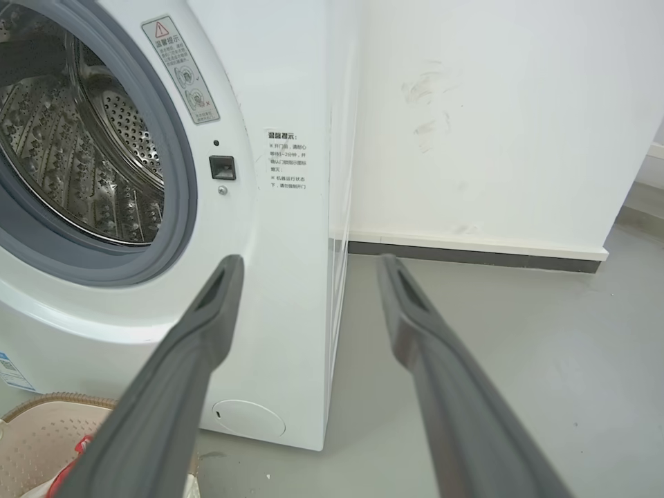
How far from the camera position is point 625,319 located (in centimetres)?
82.3

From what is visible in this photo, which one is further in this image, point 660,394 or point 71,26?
point 660,394

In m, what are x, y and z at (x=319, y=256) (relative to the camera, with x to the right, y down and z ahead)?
(-0.013, 0.007, 0.324)

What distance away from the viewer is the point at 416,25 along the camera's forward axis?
27.76 inches

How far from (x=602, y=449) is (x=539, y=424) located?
9.8 cm

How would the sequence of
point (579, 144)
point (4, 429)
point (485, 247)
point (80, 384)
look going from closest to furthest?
point (4, 429) → point (80, 384) → point (579, 144) → point (485, 247)

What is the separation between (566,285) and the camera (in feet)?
3.045

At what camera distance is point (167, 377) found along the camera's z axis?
2.60 inches

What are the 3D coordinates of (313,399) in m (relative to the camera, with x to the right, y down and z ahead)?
(-0.025, 0.203, 0.459)

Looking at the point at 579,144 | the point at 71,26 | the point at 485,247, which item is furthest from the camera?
the point at 485,247

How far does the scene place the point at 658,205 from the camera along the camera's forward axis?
1.135m

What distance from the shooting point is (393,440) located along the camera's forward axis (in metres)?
0.583

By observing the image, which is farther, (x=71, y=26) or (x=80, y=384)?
(x=80, y=384)

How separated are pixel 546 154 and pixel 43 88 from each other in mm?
1062

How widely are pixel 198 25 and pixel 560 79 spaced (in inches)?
30.55

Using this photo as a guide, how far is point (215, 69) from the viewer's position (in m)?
0.254

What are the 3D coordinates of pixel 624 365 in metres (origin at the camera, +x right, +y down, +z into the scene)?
(0.602, 0.240, 0.719)

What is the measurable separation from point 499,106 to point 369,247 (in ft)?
1.589

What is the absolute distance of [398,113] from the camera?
810 mm

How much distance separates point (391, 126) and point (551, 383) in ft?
2.116

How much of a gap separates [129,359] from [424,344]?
50.4cm

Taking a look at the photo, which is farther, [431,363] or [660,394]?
[660,394]

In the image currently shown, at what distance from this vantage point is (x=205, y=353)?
0.248 feet
